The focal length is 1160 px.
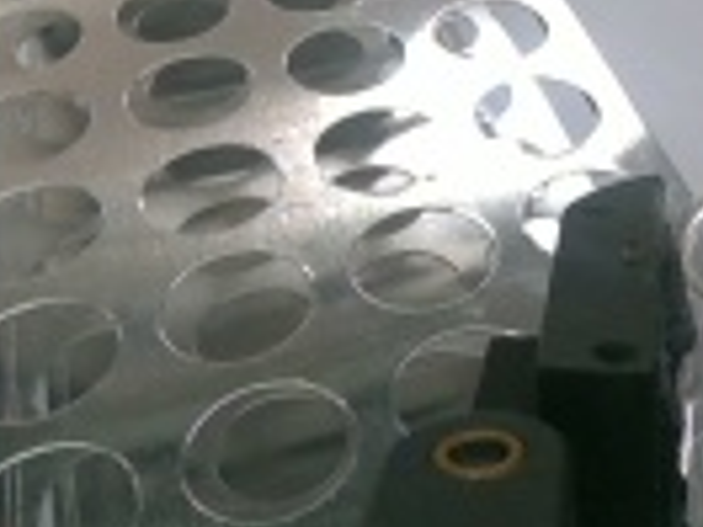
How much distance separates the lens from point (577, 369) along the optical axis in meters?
0.078

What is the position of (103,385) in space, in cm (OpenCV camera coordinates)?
(-2.8, 1.4, 14.5)

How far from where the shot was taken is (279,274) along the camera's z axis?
0.153 meters

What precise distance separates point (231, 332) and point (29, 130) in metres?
0.056

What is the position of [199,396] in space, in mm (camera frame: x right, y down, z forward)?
(-16, 15, 141)

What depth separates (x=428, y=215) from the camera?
0.517ft

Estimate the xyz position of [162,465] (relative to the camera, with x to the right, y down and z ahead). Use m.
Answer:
(-0.020, 0.022, 0.135)

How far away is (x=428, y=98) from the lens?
0.580ft

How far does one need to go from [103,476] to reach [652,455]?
74mm

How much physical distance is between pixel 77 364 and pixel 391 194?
0.045 meters

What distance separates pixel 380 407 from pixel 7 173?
0.234ft

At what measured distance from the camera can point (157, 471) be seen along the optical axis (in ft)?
0.441

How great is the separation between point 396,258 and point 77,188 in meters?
0.048

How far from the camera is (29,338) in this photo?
0.503 feet

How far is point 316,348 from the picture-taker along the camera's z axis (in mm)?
143

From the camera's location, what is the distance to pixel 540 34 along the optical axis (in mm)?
186

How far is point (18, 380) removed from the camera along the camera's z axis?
14.8cm
